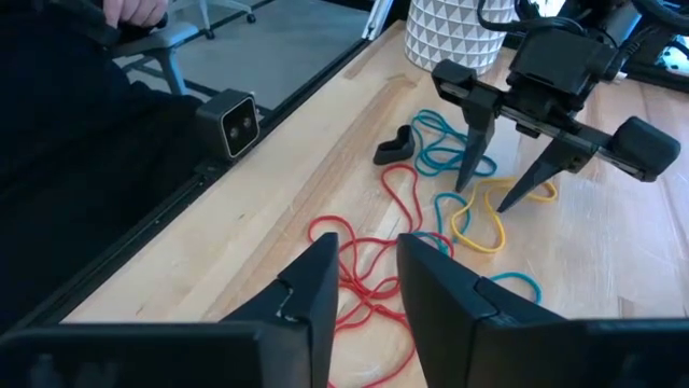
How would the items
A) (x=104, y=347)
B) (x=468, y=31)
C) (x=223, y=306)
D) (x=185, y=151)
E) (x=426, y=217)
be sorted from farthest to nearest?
1. (x=185, y=151)
2. (x=468, y=31)
3. (x=426, y=217)
4. (x=223, y=306)
5. (x=104, y=347)

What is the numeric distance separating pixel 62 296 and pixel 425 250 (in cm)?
23.9

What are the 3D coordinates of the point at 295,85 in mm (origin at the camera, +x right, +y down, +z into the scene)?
(-270, -603, 1999)

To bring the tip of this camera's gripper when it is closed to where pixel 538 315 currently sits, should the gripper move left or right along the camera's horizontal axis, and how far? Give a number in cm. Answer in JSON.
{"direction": "right", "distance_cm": 2.4}

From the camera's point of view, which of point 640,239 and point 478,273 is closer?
point 478,273

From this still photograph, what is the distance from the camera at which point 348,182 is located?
31.0cm

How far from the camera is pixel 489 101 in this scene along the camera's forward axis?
288 mm

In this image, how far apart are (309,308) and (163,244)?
227 millimetres

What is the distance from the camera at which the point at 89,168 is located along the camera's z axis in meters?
0.483

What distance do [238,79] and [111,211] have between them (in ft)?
5.664

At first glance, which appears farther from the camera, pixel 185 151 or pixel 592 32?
pixel 185 151

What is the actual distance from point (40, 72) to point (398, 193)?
49.0 cm

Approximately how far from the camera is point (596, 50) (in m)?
0.228

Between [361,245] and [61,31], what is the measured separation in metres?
0.521

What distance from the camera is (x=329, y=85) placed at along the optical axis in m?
0.425

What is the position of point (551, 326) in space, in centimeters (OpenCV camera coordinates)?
(2.7, 1.7, 4.4)

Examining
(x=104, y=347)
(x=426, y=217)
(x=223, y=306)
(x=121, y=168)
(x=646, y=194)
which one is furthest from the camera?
(x=121, y=168)

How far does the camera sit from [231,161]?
30.6 centimetres

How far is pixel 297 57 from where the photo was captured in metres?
2.262

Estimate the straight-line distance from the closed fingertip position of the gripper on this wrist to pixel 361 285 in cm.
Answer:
13.7

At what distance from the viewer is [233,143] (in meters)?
0.298

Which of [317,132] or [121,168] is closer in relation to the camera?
[317,132]

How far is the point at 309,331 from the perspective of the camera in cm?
5.4

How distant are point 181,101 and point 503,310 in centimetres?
66.5

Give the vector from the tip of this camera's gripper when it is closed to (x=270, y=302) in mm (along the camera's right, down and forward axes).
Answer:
(-24, 2, -45)

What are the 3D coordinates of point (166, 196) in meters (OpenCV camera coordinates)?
(-0.148, 0.004, 0.292)

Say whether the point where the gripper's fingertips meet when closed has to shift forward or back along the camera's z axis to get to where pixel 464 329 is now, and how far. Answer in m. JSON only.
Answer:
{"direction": "back", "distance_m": 0.044}
